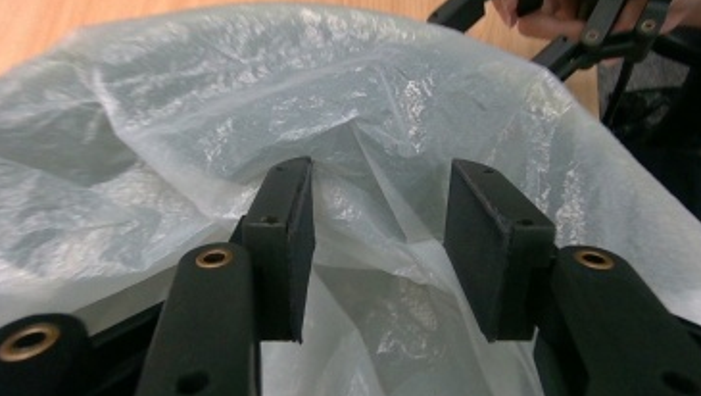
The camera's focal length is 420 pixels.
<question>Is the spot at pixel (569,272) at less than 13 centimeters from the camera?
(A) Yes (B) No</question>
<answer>A</answer>
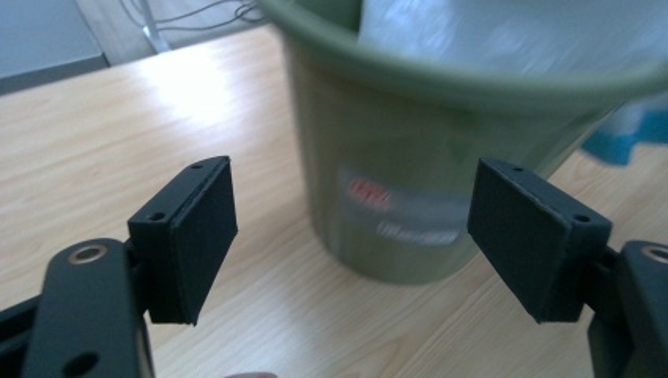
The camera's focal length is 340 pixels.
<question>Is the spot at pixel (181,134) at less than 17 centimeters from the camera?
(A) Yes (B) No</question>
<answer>B</answer>
